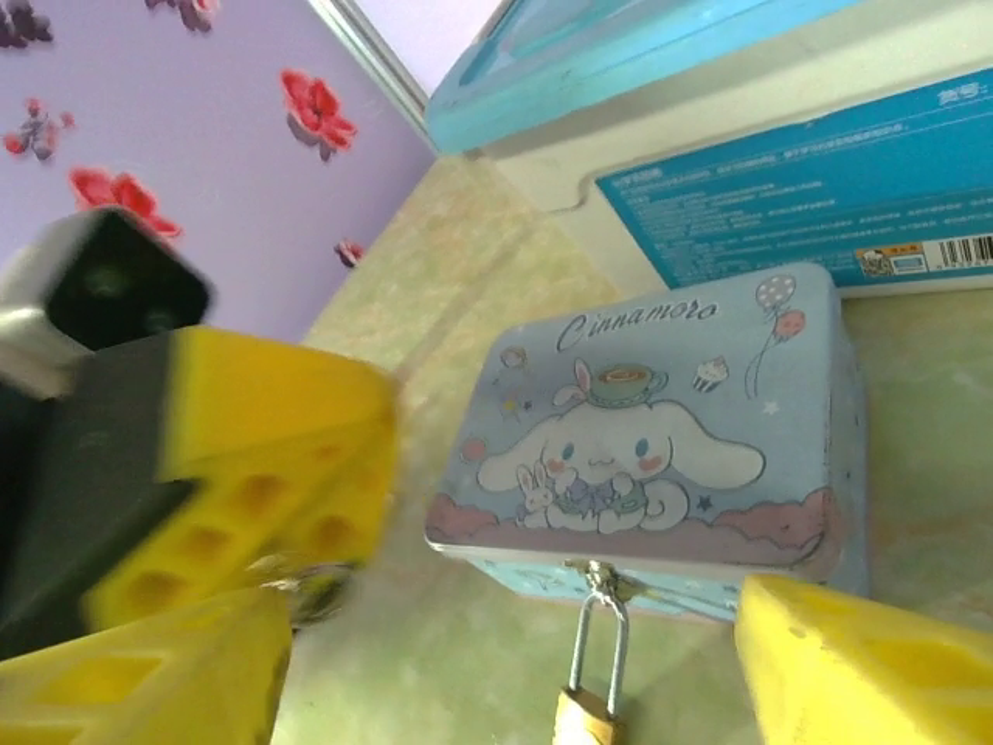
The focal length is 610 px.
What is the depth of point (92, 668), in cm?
7.1
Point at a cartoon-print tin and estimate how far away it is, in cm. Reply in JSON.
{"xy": [667, 435], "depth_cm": 23.4}
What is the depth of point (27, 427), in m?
0.122
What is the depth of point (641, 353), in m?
0.268
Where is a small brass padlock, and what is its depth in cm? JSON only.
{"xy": [587, 720], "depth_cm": 24.1}
